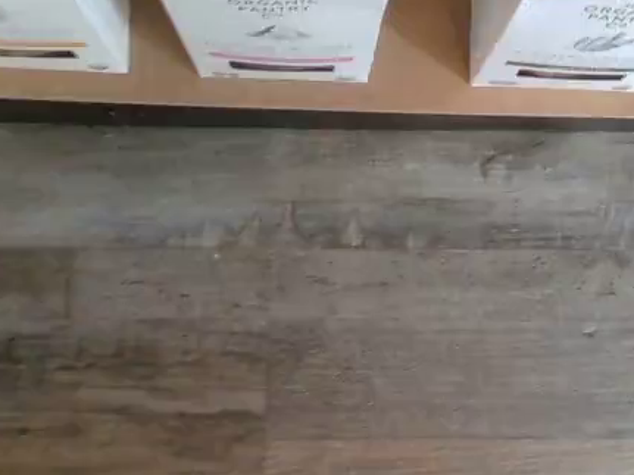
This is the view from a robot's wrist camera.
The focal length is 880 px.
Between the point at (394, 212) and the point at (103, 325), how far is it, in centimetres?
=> About 23.9 cm, straight-line.
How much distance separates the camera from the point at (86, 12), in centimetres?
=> Approximately 51.7 cm.
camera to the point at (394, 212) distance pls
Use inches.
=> 27.2 in.
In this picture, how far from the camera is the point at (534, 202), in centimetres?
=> The camera is 69.4 cm from the point at (534, 202).
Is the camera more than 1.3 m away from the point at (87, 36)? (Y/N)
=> N
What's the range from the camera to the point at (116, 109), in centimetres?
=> 64.7 cm, roughly.
